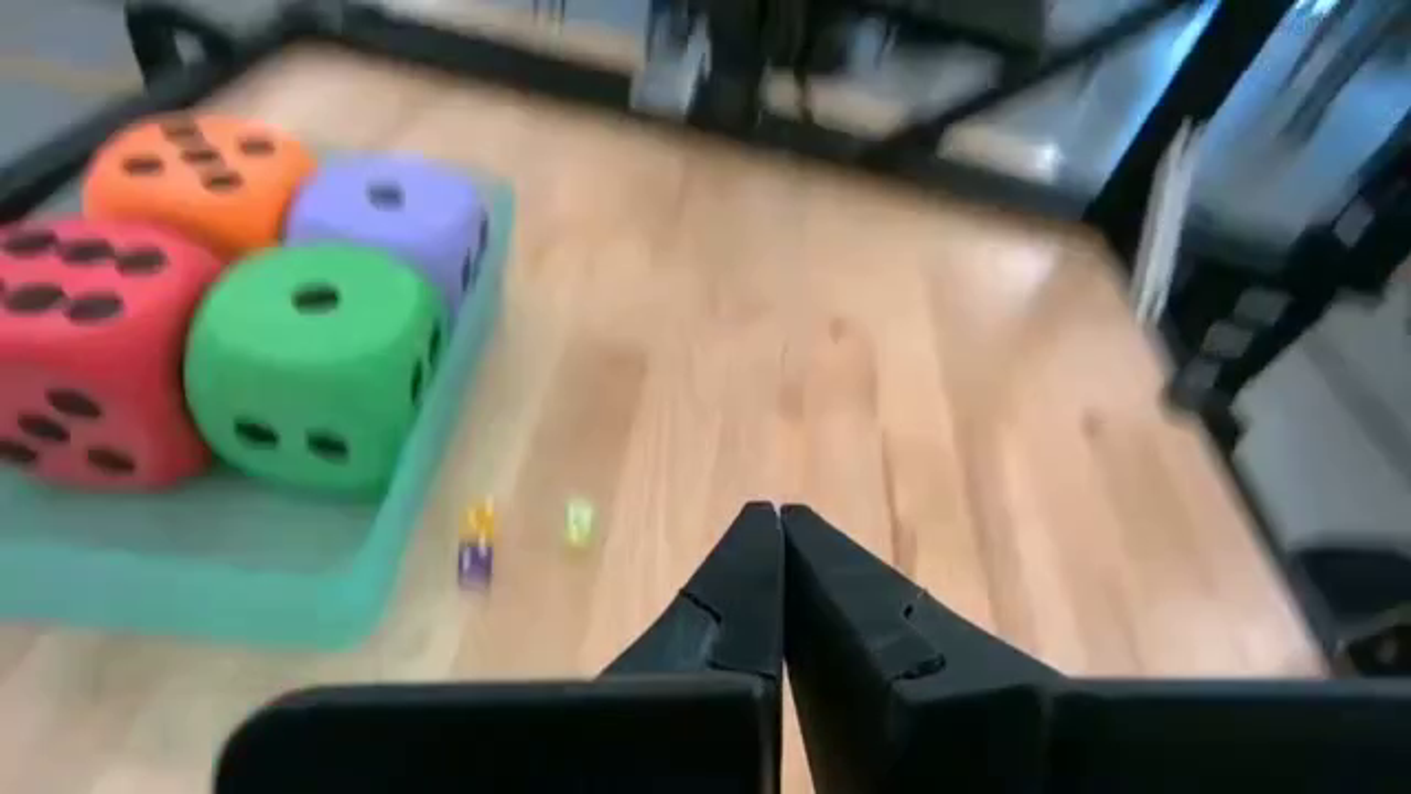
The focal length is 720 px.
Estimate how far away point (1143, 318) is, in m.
0.561
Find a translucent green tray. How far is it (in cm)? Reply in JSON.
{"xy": [232, 561], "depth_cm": 27.9}
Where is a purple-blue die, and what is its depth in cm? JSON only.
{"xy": [393, 201], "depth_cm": 33.7}
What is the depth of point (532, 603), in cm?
29.3
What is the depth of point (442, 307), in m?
0.314
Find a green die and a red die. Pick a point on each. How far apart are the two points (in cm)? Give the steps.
Green die: at (320, 318), depth ≈ 26.8 cm
Red die: at (104, 279), depth ≈ 25.5 cm
Difference in the image plane ≈ 7.2 cm
Depth difference = 26.8 - 25.5 = 1.3 cm
Total distance = √(difference in the image plane² + depth difference²) = √(7.2² + 1.3²) = 7.3 cm
